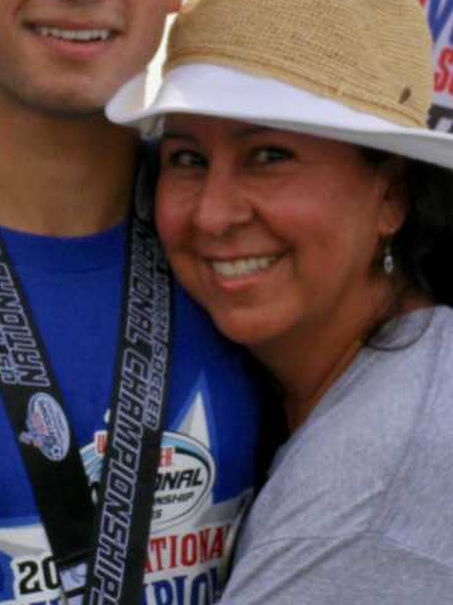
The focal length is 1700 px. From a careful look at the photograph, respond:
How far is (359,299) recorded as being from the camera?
1976mm

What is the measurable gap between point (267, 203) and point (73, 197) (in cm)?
26

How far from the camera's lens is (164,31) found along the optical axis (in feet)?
6.77

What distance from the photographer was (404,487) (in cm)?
171

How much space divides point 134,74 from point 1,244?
263mm

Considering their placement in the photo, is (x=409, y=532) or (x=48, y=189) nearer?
(x=409, y=532)

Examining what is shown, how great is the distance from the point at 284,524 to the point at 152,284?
390mm

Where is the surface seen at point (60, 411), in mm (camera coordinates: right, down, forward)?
(-180, 118, 1844)

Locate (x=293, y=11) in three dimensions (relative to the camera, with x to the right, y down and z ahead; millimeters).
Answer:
(75, -325, 1895)

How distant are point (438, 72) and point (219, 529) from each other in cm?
88

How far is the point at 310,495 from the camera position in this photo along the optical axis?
1740 millimetres

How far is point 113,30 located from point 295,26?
229 mm

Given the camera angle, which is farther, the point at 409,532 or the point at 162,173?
the point at 162,173

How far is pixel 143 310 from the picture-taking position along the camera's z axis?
1.98 m

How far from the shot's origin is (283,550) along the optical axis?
5.68ft

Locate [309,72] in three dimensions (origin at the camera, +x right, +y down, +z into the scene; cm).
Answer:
(9, -25, 186)

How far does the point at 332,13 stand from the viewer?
1.89m

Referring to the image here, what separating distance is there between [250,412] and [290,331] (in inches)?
5.5

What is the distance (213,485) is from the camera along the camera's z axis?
78.1 inches

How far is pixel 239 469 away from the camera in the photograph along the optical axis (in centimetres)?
201
